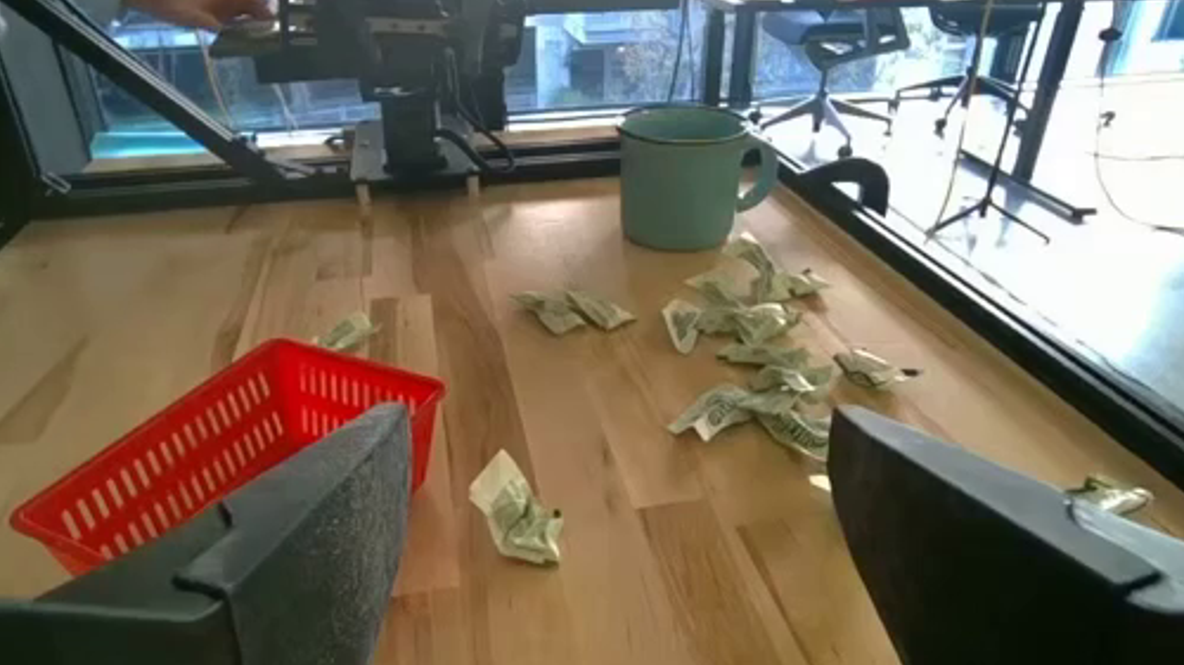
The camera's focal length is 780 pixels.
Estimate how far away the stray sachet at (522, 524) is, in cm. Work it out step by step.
Physical size: about 5.4 cm
Endpoints: (479, 476), (557, 562)
Apparent size = sqrt((557 - 479)^2 + (562 - 476)^2) = 116 px
Depth = focal length * physical size / apparent size = 780 * 5.4 / 116 = 36.3 cm
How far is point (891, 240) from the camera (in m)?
0.627
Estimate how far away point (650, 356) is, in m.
0.508
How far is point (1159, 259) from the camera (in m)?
2.585
